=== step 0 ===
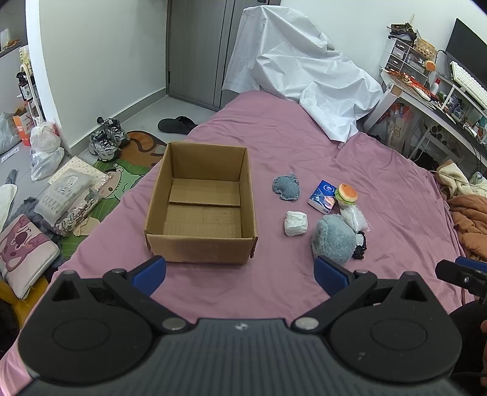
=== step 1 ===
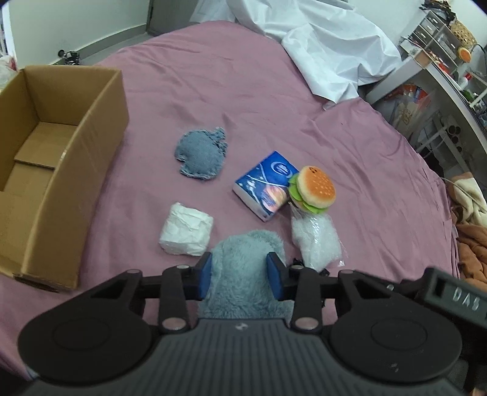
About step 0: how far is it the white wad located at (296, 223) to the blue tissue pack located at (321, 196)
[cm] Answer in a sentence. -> I'd say 10.3 centimetres.
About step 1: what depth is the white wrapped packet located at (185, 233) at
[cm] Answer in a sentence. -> The camera is 19.1 centimetres from the white wrapped packet located at (185, 233).
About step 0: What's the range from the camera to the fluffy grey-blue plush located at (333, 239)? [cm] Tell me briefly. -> 34.4 centimetres, roughly.
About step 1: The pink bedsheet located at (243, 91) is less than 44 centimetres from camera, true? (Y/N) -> Y
